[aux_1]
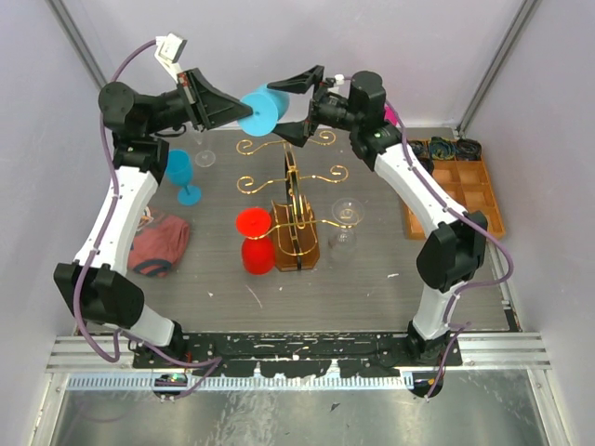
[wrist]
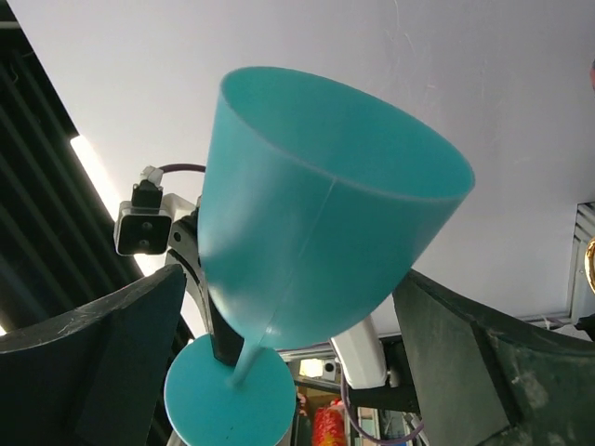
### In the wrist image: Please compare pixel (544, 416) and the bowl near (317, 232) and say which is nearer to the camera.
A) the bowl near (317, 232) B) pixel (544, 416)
B) pixel (544, 416)

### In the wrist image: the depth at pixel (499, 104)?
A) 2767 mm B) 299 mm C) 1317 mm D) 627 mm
D) 627 mm

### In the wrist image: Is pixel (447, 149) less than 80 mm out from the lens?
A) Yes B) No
B) No

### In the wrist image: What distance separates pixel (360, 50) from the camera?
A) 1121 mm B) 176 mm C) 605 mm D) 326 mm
C) 605 mm

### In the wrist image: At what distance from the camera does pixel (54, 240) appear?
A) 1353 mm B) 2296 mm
B) 2296 mm

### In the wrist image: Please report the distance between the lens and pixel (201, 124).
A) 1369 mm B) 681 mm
B) 681 mm

